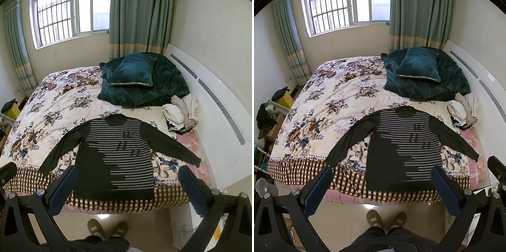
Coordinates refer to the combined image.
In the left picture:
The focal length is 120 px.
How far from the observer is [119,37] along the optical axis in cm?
150.3

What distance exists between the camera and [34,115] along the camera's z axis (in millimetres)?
1048

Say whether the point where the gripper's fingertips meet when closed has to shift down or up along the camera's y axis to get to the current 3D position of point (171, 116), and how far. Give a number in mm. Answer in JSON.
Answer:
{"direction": "up", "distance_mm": 125}

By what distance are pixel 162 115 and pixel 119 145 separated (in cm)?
52.2

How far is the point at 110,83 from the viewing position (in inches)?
43.29

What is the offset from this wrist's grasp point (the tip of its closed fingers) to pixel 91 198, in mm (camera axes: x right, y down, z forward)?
(-215, 389, 480)

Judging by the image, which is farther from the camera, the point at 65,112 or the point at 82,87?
the point at 82,87

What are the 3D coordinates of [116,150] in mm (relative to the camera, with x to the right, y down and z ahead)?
(-66, 174, 847)

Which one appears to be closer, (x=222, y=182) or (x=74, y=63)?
(x=222, y=182)

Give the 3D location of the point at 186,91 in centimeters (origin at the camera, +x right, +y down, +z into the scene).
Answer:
(60.9, -35.4, 107.2)

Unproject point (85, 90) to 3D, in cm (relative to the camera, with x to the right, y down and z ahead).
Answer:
(-47.1, -42.3, 131.1)

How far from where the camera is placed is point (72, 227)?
0.78m

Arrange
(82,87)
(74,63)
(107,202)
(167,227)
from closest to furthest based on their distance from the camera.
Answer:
(107,202)
(167,227)
(82,87)
(74,63)

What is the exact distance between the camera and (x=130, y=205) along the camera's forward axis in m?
0.60

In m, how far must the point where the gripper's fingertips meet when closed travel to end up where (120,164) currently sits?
0.68

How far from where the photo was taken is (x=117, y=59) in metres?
1.46

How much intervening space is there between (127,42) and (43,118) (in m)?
1.64

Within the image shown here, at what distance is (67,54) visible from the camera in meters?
1.68

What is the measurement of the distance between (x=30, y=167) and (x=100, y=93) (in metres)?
0.98

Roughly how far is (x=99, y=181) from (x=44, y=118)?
2.828 feet

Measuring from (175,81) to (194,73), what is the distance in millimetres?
257

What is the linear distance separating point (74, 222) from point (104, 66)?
190.6 cm

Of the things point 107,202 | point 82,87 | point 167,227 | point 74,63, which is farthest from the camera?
point 74,63

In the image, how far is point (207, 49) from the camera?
774 millimetres

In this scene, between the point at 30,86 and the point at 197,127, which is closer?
the point at 197,127

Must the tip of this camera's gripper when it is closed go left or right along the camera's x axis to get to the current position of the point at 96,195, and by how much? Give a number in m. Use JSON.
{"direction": "left", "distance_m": 0.180}

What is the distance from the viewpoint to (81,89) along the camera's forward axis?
4.324 feet
